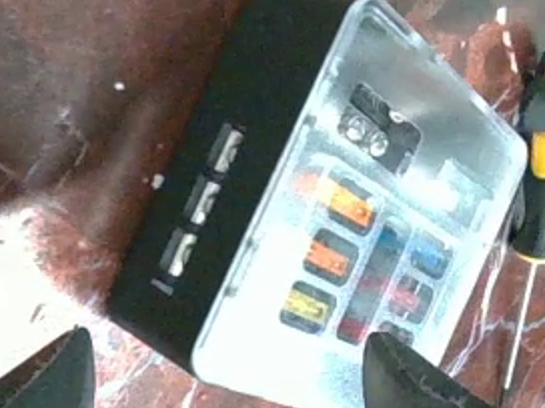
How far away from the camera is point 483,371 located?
1.042ft

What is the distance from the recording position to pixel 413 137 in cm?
18.5

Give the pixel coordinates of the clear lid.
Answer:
(389,215)

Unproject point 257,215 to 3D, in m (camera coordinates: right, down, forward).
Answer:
(-0.003, 0.002, 0.157)

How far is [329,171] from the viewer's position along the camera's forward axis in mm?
168

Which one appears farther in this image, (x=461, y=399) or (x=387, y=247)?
(x=387, y=247)

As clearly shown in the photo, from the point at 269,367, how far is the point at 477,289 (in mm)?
150

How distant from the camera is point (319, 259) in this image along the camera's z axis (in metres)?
0.17

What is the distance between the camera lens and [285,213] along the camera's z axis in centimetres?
16.1

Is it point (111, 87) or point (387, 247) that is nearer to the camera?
point (111, 87)

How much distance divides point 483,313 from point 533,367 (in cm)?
6.5

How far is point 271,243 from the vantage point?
0.16m

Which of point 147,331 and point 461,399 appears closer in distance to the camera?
point 461,399

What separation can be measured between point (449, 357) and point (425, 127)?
136 mm

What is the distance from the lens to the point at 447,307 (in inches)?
8.23

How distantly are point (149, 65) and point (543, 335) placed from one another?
24.5cm

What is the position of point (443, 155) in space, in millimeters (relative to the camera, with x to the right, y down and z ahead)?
(41, -12, 194)

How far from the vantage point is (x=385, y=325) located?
19.4 cm
